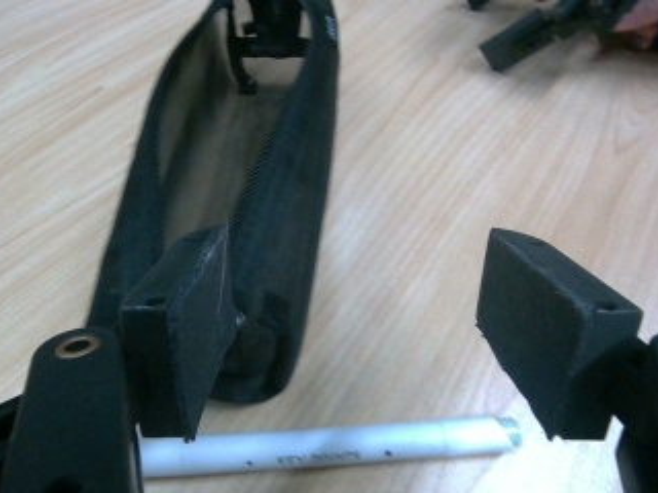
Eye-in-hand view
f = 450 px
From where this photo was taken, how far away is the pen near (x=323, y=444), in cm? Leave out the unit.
15.7

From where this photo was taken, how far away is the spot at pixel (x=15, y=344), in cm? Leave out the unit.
18.0

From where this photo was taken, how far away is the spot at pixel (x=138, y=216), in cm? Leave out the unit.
13.2

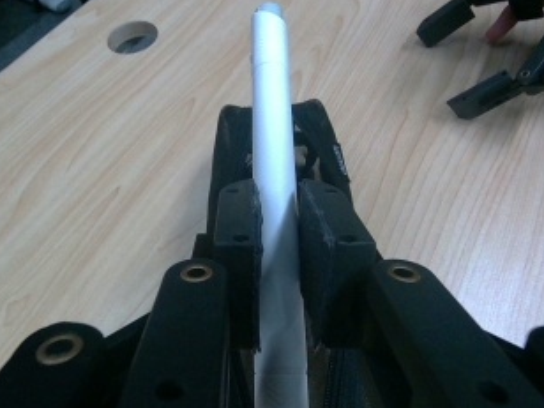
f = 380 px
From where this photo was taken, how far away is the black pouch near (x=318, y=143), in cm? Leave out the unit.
19.9

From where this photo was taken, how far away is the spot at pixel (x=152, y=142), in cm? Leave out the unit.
29.2

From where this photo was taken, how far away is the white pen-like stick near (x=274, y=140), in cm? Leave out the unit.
11.9

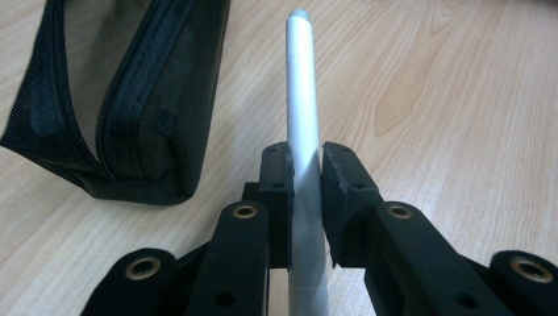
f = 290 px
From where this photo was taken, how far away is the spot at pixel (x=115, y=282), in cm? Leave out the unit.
5.5

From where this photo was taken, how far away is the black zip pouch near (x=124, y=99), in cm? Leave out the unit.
10.0

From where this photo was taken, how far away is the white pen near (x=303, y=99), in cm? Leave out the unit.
12.2

